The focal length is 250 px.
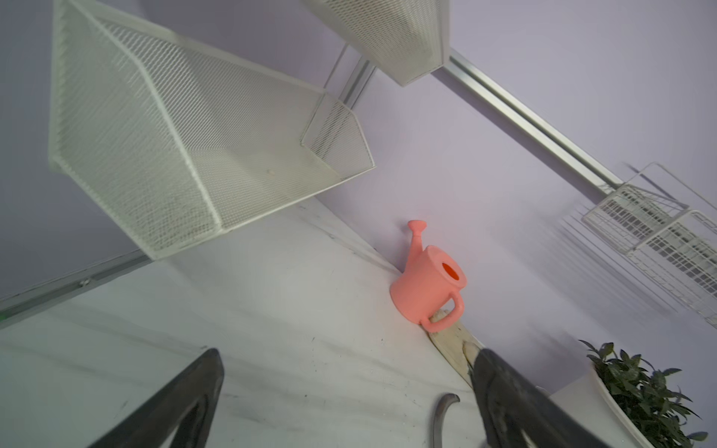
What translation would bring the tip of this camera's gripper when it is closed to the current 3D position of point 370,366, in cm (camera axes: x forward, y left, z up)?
(27.4, -2.6, -14.9)

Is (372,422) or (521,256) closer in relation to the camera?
(372,422)

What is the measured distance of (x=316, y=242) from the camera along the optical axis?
1.693ft

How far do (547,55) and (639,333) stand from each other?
21.56 inches

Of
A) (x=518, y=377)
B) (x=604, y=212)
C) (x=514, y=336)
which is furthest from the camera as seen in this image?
(x=514, y=336)

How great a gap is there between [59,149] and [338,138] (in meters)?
0.320

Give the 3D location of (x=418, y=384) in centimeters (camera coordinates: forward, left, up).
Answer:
(39.3, -10.3, -24.1)

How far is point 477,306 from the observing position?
608 mm

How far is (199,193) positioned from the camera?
136mm

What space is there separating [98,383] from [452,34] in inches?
26.36

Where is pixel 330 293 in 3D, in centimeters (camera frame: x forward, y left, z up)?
(43.3, 3.9, -11.8)

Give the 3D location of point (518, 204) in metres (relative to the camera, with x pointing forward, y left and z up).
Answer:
(0.522, -0.344, 0.031)

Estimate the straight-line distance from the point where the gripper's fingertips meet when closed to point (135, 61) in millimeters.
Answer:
171

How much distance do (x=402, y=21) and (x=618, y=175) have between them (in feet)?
1.671

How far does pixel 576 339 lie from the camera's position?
21.76 inches

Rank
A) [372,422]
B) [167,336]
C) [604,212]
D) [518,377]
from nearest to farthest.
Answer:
[518,377] → [167,336] → [372,422] → [604,212]

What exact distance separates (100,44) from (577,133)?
63.3 cm

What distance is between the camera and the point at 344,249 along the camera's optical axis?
0.551m

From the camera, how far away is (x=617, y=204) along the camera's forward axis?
44.9 centimetres

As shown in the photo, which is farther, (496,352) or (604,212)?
(496,352)

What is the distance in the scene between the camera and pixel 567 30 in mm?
427

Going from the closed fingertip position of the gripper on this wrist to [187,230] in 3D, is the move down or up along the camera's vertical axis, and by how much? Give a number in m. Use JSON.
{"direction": "up", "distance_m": 0.045}

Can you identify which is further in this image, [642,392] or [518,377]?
[642,392]

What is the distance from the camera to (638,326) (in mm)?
507

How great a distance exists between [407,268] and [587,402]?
36.5 cm

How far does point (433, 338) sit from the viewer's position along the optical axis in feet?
1.567

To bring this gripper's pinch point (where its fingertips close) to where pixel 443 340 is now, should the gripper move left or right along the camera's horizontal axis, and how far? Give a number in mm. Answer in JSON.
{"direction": "right", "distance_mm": 172}
